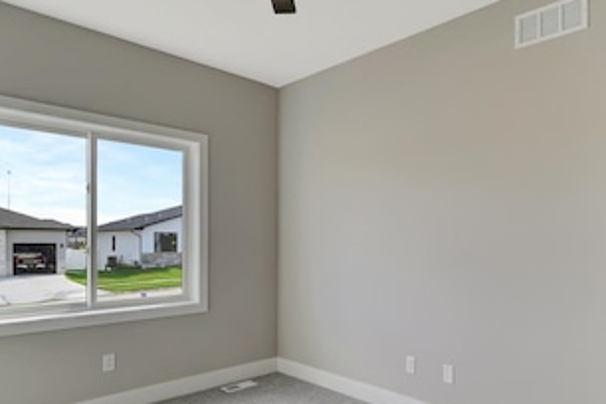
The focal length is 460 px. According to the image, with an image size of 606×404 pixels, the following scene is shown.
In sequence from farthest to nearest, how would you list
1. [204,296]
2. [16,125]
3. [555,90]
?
1. [204,296]
2. [16,125]
3. [555,90]

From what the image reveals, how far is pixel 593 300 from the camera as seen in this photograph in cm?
232

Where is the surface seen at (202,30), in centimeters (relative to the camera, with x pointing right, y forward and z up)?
(-67, 355, 121)

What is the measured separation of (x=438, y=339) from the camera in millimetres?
3106

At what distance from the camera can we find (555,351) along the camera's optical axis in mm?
2449

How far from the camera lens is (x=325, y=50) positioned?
3821mm

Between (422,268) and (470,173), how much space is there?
772 millimetres

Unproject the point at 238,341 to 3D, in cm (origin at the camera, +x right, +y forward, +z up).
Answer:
(-55, 426, -131)

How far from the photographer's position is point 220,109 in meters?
4.33

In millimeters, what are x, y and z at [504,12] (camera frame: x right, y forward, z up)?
(1302, 2873, 1189)

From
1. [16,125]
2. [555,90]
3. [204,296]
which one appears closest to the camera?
[555,90]

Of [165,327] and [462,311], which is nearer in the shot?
[462,311]

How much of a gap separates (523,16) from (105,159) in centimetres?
314

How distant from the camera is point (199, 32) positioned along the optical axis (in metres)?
3.59

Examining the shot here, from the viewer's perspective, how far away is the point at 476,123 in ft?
9.83

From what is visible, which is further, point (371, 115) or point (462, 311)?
point (371, 115)

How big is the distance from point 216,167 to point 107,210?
954 mm

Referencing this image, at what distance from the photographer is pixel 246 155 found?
4.48 m

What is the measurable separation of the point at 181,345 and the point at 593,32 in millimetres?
3692

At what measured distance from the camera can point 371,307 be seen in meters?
3.64

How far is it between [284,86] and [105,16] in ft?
5.57

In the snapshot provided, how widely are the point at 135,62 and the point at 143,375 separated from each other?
2440 mm

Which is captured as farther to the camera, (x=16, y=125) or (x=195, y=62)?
(x=195, y=62)
